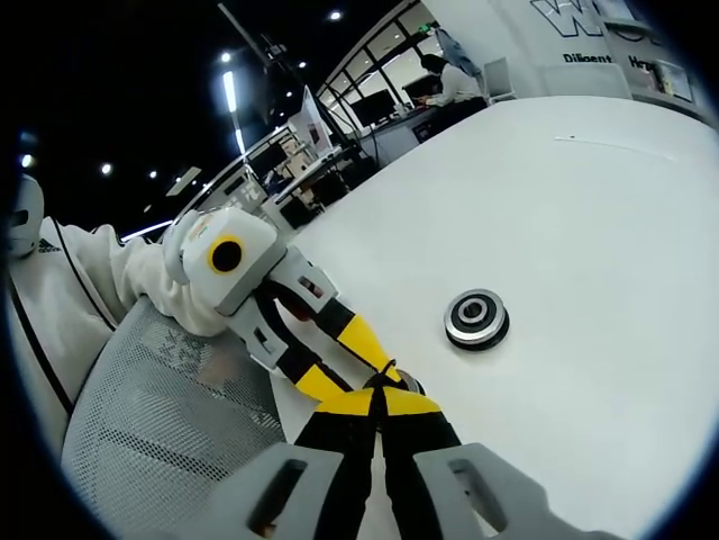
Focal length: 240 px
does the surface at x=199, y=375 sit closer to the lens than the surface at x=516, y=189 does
Yep
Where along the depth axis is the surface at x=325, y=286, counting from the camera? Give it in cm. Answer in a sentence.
The distance between the camera and the surface at x=325, y=286 comes out to 16cm.
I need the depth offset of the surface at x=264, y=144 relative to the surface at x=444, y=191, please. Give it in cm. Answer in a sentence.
The surface at x=264, y=144 sits deeper in the scene than the surface at x=444, y=191, by 453cm.
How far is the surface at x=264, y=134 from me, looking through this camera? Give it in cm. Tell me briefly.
The camera is separated from the surface at x=264, y=134 by 469cm.
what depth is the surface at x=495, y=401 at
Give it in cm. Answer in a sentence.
In this image, the depth of the surface at x=495, y=401 is roughly 11cm.
